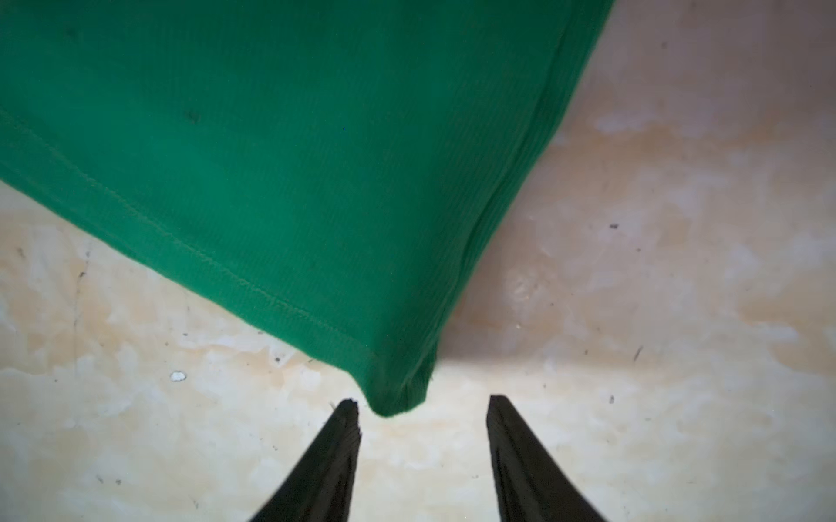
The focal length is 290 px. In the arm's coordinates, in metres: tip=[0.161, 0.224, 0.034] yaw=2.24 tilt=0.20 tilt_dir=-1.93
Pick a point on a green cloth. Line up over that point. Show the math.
Green cloth: pixel (297, 151)
Going straight down, the gripper lands at: (426, 368)
Error right in the image: about -0.041 m
Error up in the image: about 0.078 m
Image right, in the arm's axes = (cos(yaw), sin(yaw)) = (cos(2.24), sin(2.24)) = (-0.620, 0.784)
Image up, in the arm's axes = (-sin(yaw), cos(yaw)) = (-0.784, -0.620)
Move = error right * image right + error up * image up = -0.041 * (-0.620, 0.784) + 0.078 * (-0.784, -0.620) = (-0.036, -0.081) m
Target = tip + move = (0.161, 0.224) + (-0.036, -0.081) = (0.125, 0.143) m
Distance to move = sqrt((-0.036)^2 + (-0.081)^2) = 0.089 m
Lined up already (within 0.02 m)? 0.089 >= 0.02, so no
